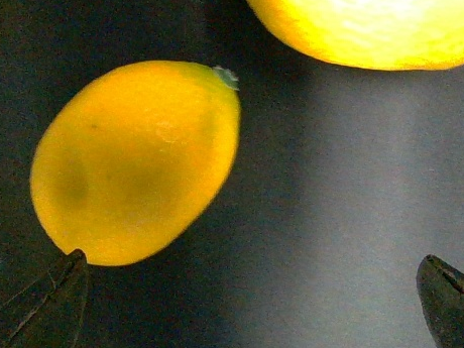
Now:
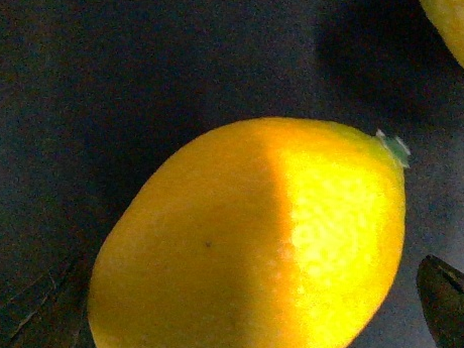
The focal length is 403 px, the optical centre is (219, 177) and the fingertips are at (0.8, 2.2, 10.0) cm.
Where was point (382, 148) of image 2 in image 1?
[216, 75]
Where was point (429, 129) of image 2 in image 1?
[264, 72]
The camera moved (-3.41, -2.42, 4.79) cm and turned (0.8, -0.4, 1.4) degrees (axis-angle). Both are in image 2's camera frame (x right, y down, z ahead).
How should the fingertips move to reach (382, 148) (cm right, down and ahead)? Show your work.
In image 1: (216, 75)
Lens distortion: small
Without the rotation = (216, 75) rotated by (-0.8, 0.4, -1.4) degrees = (216, 81)
Disparity in x = 216 - 382 = -166 px
Pixels from centre = 216 - 219 = -3 px
Depth = (focal length * move right - pixels from centre * move ahead) / disparity = (403 * (-3.41) - (-3) * 4.79) / (-166) = (-1374.23 - (-14.37)) / (-166) = -1359.86 / (-166) = 8.2 cm
Right of the camera = (x - centre x) * depth / focal length = (382 - 219) * 8.2 / 403 = 3.3 cm
Down from the camera = (y - centre y) * depth / focal length = (148 - 177) * 8.2 / 403 = -0.6 cm
From the fingertips = (right, down, depth) - fingertips = (3.3, -0.6, 8.2) - (0.8, 2.2, 10.0) = (2.5, -2.8, -1.8) cm
Would the fingertips close on that exact spot? no
